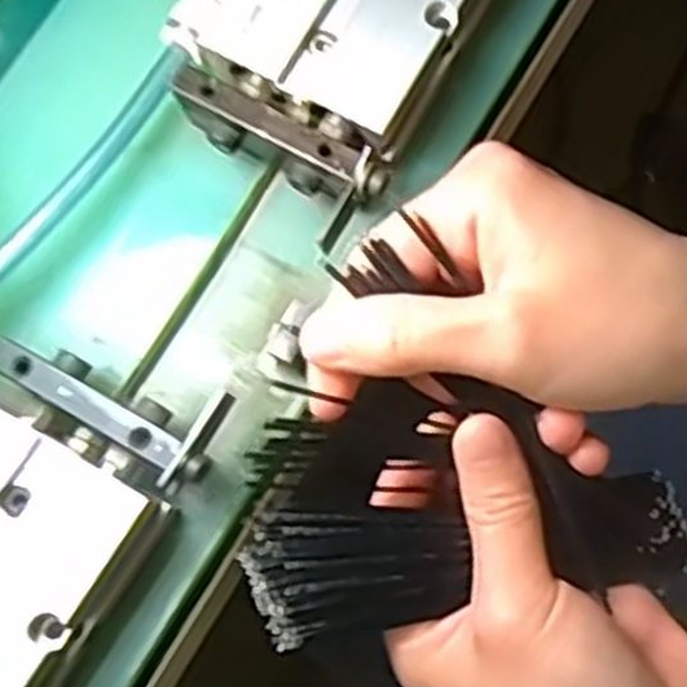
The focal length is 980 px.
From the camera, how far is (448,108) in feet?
0.92

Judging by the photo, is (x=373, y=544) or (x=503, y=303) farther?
(x=373, y=544)

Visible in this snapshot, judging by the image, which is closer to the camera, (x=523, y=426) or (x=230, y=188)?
(x=523, y=426)

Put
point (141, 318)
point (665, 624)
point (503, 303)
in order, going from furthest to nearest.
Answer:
point (141, 318) → point (665, 624) → point (503, 303)

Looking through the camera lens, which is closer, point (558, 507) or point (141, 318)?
point (558, 507)

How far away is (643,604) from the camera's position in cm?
25.2

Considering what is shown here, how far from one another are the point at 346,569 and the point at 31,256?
0.376 feet

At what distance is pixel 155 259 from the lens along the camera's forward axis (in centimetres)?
27.9

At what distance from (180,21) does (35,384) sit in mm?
101

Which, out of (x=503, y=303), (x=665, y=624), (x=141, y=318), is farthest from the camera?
(x=141, y=318)

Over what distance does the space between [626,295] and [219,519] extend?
115mm

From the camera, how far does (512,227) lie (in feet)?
0.76

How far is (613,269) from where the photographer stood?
0.23 meters

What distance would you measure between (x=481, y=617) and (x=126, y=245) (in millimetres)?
137

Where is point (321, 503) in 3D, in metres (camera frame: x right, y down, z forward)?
(-0.005, 0.042, 0.257)

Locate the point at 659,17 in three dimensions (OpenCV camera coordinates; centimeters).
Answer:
(29.0, -29.8, 88.4)

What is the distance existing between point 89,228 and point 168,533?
8.5 centimetres

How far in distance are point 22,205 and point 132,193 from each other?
0.089 feet

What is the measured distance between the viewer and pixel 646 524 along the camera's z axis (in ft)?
0.83

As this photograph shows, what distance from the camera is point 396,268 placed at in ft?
0.80

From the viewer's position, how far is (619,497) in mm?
251

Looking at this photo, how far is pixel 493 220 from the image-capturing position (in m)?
0.23

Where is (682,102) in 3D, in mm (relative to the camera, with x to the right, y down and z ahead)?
(324, -230, 915)
